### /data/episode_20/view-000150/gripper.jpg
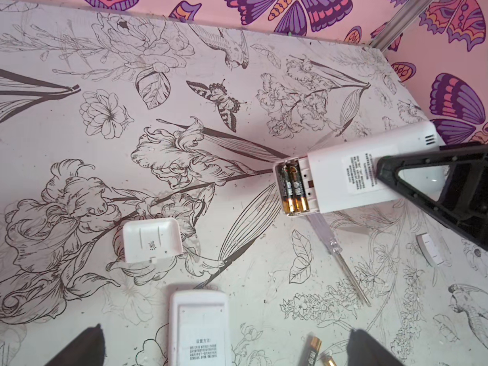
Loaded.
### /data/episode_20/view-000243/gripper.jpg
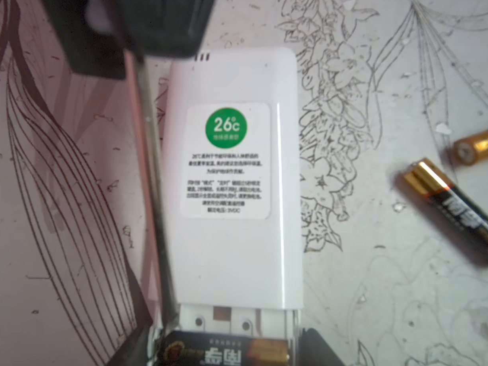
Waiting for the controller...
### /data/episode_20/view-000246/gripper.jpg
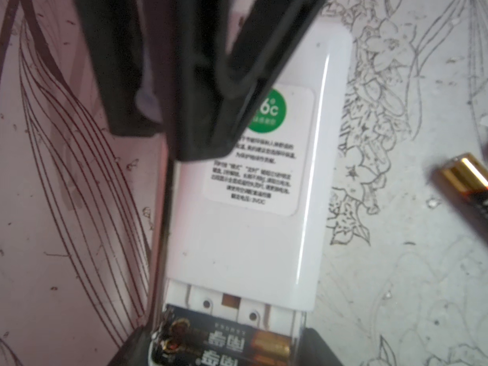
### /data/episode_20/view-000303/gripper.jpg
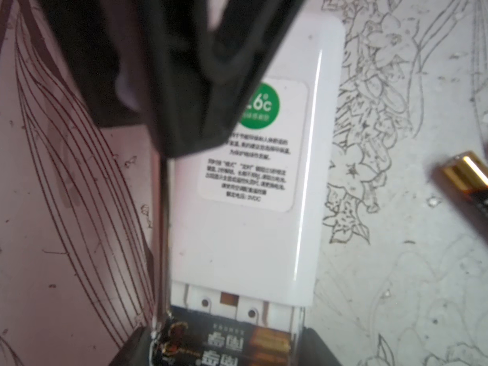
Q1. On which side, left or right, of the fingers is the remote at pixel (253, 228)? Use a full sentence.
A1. Compared with the jaws, the remote at pixel (253, 228) is off to the right.

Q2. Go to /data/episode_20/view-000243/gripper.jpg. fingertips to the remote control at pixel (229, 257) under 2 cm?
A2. no

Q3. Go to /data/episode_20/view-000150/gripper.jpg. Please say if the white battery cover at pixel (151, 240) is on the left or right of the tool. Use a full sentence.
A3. The white battery cover at pixel (151, 240) is positioned to the gripper's left.

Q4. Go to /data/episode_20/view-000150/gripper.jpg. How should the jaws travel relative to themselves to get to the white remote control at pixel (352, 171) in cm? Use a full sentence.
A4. In the tool frame, the white remote control at pixel (352, 171) is offset from the fingertips by 11.0 cm to the right, 0.3 cm up and 14.5 cm forward.

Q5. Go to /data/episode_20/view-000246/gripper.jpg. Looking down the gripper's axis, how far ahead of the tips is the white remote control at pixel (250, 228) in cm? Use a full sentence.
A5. Depth-wise, along the approach, the white remote control at pixel (250, 228) lies in front of the fingers by 1.2 cm.

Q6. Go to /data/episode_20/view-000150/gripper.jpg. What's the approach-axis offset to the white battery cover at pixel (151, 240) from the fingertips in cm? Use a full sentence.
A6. The forward distance from the fingertips along the tool axis to the white battery cover at pixel (151, 240) is 15.6 cm.

